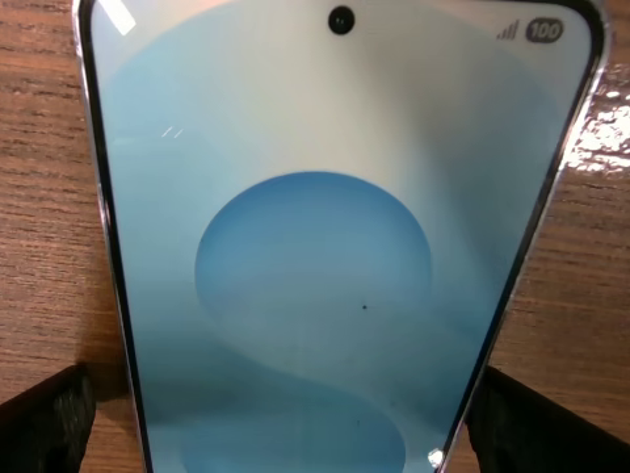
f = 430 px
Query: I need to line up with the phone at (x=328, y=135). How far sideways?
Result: 0.008 m to the right
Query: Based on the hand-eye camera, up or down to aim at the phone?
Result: Up
